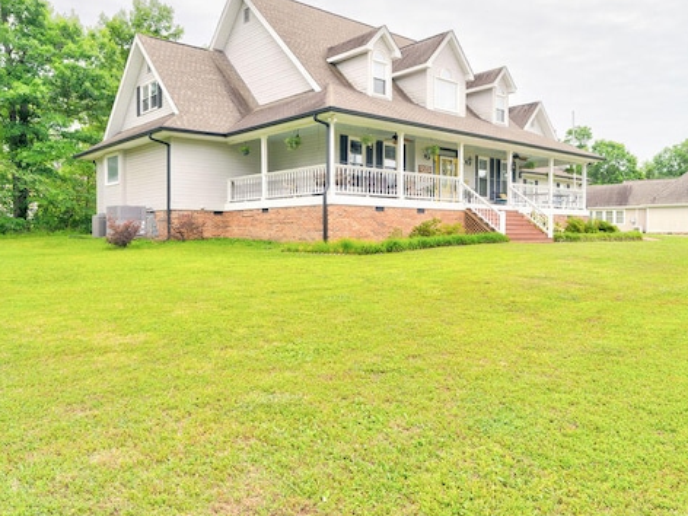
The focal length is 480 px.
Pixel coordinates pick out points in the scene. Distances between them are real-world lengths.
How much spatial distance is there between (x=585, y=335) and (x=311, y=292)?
3560mm

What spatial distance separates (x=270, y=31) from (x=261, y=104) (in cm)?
276

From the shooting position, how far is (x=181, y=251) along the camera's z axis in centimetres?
1313

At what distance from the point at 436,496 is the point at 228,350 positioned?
2495 millimetres

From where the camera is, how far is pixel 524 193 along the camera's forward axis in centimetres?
2351

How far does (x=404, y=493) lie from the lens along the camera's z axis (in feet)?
7.48

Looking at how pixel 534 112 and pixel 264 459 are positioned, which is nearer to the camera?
pixel 264 459

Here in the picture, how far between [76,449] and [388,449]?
5.59 ft

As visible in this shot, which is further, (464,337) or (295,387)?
(464,337)

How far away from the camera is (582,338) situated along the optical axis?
471cm

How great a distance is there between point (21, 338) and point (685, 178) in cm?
5207

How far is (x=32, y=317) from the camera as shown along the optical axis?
541cm

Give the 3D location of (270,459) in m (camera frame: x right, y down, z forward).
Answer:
(-0.39, 1.06, 2.55)

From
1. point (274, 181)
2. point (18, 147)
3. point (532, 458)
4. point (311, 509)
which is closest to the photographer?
point (311, 509)

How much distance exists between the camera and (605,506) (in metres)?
2.22

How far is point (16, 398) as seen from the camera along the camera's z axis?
3210 mm

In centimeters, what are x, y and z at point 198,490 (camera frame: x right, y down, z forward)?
(-69, 110, 228)

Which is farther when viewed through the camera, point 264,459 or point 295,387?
point 295,387

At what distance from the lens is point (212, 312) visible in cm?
563

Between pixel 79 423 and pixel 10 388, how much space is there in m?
0.93

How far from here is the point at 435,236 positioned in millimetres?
14522

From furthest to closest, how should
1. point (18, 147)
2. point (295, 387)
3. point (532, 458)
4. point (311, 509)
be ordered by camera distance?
point (18, 147) → point (295, 387) → point (532, 458) → point (311, 509)

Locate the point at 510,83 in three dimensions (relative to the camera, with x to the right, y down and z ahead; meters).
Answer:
(8.12, -8.52, 23.32)
